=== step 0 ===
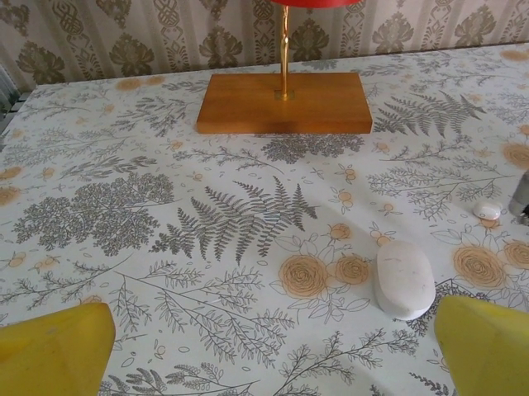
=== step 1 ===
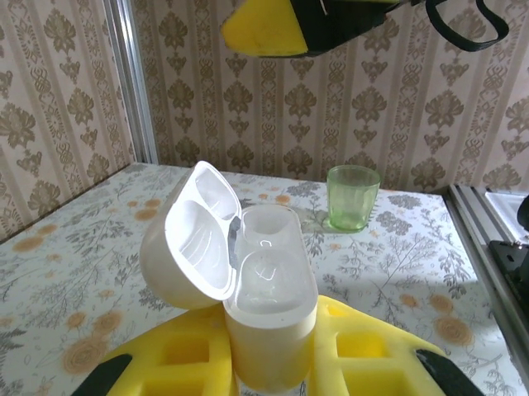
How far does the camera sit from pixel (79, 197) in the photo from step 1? 638 mm
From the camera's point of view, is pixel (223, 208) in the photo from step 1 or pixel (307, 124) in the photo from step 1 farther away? pixel (307, 124) in the photo from step 1
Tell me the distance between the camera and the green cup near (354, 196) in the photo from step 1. 488 mm
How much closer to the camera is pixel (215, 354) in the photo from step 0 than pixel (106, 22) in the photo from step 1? 450 mm
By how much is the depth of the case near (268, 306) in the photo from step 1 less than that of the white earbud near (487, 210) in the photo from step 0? 225 mm
